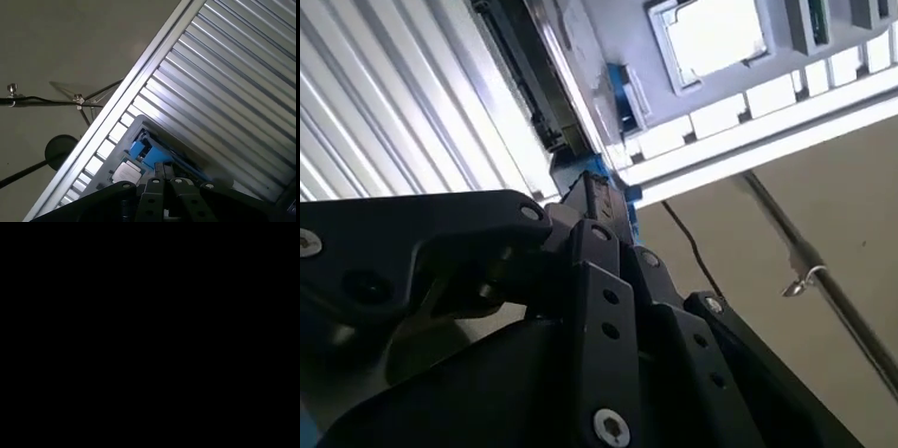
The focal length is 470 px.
- Estimate the distance from the camera to the point at x=761, y=317. Use millimeters. Leave out the unit.
= 1501
- hey which is further back, the chip at x=715, y=29 or the disk at x=546, y=44
= chip
- What's the range from the camera to the point at x=842, y=181? Use millimeters. Leave out the unit.
= 1227
